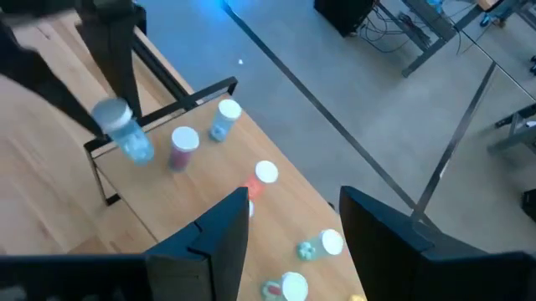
width of the blue bottle at <229, 109> in scene (inches): 0.9
true width of the white cap at <185, 137> (inches): 1.0
measured depth of the blue bottle at <229, 109> (inches): 12.6
